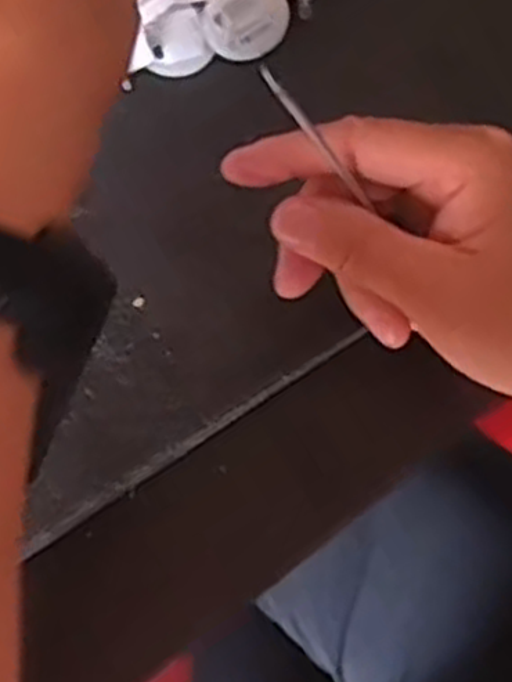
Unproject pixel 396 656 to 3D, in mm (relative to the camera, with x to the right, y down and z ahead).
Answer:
(65, 145, 472)

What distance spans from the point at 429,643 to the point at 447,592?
0.027 metres

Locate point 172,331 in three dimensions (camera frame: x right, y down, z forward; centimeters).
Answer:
(-3.0, -0.4, 35.8)

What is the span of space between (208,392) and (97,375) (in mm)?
39

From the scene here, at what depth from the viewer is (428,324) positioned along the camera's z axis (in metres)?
0.311

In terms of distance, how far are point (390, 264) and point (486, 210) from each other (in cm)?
3.3

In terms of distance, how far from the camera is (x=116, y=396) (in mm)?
351

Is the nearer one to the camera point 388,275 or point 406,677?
point 388,275

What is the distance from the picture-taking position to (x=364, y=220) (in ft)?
1.010

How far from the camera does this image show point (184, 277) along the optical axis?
36.2 cm

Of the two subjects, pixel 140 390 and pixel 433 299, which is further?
pixel 140 390

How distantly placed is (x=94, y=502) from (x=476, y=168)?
0.167 m

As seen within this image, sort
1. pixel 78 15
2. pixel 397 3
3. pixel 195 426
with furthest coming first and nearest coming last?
pixel 397 3, pixel 195 426, pixel 78 15

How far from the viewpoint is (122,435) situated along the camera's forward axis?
348mm

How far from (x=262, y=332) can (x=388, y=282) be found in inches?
2.53

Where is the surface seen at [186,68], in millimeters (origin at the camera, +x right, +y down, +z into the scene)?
(-27, -107, 387)

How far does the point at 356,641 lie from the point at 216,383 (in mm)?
190

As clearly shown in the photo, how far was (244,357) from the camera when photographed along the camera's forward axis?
35.5cm

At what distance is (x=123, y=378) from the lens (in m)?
0.353

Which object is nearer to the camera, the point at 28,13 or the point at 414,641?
the point at 28,13

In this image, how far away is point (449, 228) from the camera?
305 millimetres

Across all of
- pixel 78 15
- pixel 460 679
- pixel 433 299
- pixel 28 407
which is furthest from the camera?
pixel 460 679

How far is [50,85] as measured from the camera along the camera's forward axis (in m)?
0.250
